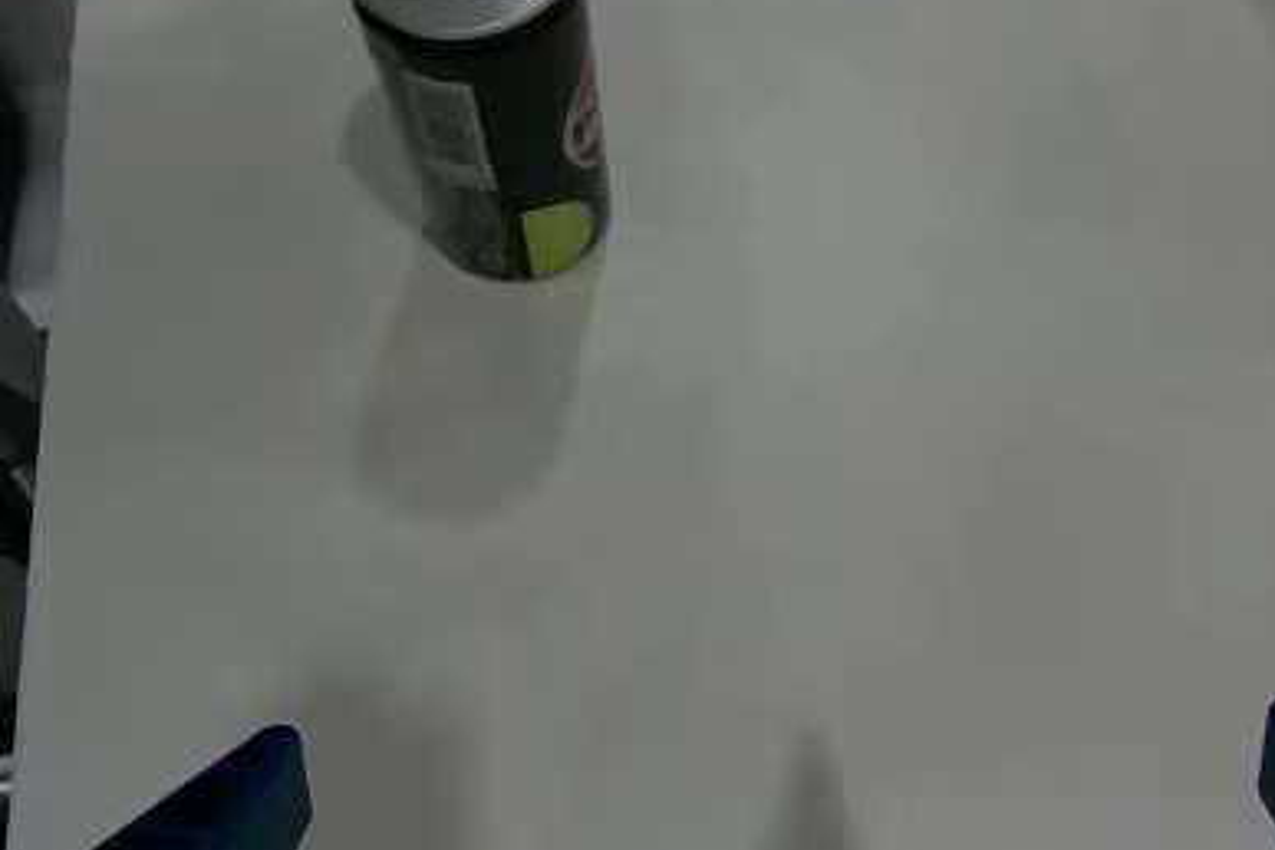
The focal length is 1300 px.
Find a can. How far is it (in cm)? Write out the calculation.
Position in the image: (476, 14)
Edges: (394, 102), (589, 39)
Span in pixels = sqrt((589 - 394)^2 + (102 - 39)^2) = 205 px
Physical span ≈ 4.7 cm
Depth = focal length * physical span / span in pixels = 1300 * 4.7 / 205 = 29.8 cm
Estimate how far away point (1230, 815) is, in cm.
30.8
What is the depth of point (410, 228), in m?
0.363
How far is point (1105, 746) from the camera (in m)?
0.312
